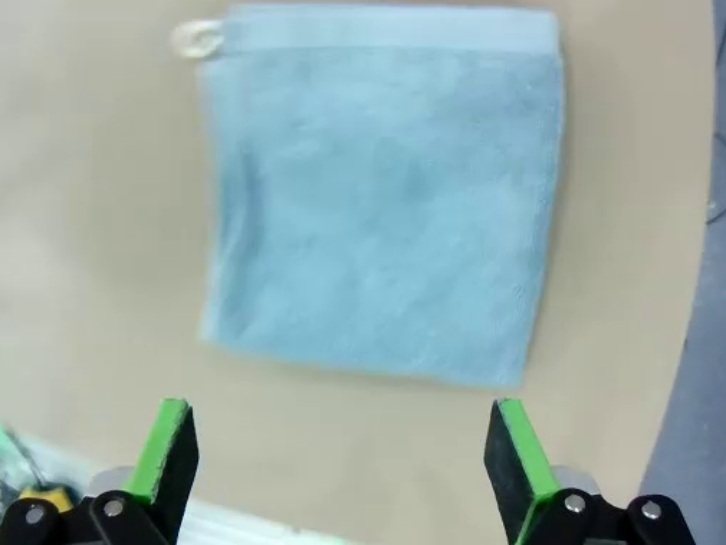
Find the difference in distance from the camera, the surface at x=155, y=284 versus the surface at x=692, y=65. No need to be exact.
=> roughly 116 millimeters
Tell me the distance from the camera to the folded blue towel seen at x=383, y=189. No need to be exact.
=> roughly 245 millimeters
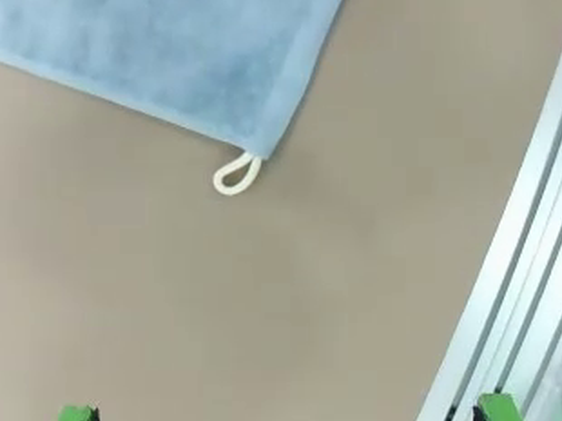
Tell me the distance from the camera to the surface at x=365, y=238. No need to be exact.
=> roughly 392 millimeters
